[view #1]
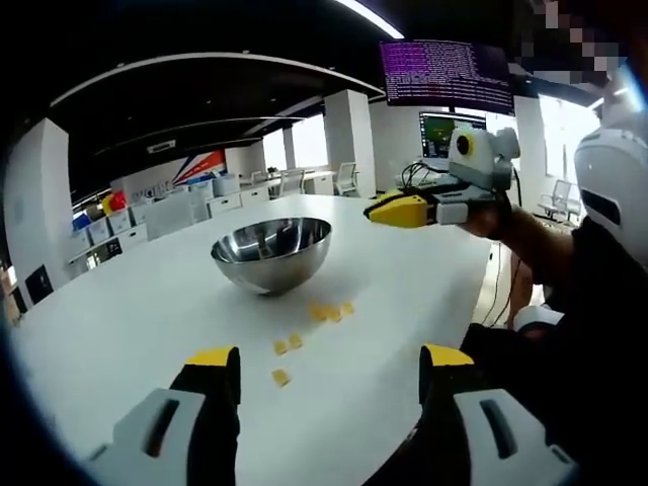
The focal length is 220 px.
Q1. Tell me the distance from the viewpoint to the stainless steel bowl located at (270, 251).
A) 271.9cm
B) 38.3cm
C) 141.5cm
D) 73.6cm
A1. B

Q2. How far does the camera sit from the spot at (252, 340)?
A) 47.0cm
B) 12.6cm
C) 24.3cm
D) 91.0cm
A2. C

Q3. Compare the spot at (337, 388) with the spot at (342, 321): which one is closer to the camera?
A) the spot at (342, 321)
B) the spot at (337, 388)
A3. B

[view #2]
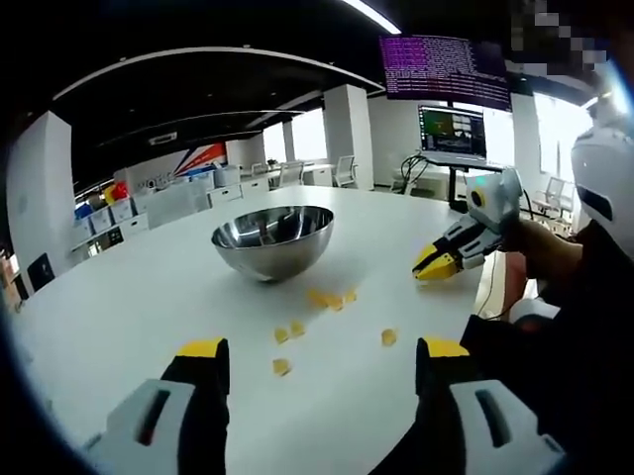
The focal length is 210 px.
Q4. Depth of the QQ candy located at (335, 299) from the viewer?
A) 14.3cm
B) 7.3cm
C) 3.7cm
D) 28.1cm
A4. D

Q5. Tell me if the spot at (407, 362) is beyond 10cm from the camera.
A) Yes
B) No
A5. A

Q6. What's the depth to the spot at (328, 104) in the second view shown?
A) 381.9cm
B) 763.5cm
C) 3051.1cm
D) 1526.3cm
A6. A

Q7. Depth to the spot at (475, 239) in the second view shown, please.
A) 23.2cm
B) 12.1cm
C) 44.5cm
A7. A

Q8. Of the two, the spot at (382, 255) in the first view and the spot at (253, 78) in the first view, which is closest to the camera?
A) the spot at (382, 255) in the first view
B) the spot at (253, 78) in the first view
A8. A

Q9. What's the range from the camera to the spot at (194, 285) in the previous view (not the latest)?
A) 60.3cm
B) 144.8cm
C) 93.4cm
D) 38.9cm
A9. D

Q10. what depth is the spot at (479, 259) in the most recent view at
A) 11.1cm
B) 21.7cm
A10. B

